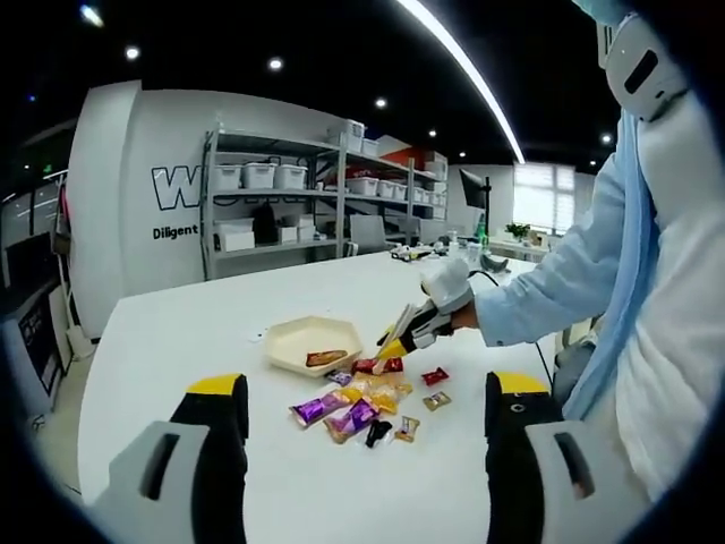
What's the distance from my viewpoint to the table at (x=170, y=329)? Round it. 48 cm
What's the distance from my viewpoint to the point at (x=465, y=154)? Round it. 544 cm
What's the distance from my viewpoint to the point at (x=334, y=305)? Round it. 74 cm
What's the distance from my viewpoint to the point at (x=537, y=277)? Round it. 31 cm
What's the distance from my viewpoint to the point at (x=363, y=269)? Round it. 123 cm
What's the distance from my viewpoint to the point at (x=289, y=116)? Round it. 262 cm
